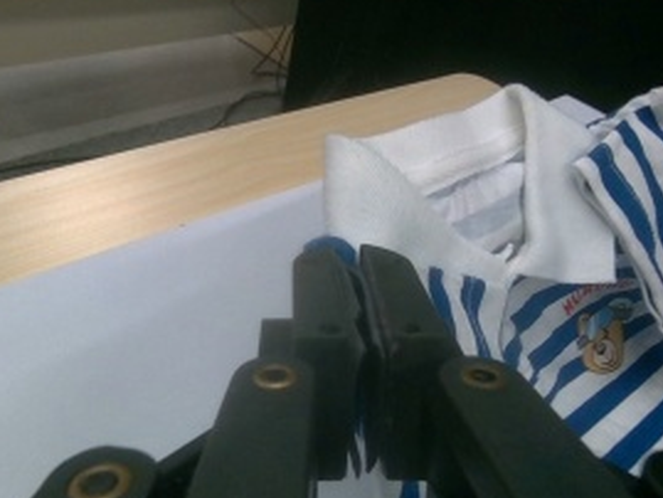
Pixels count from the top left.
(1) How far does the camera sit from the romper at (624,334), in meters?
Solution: 0.252 m
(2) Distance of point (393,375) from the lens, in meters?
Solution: 0.079 m
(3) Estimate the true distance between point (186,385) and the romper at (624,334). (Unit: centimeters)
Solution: 19.7 cm
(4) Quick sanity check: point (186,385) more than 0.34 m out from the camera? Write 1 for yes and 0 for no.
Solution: 0
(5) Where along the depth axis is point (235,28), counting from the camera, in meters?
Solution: 1.469 m
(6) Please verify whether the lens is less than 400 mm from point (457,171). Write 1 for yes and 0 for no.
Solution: 1
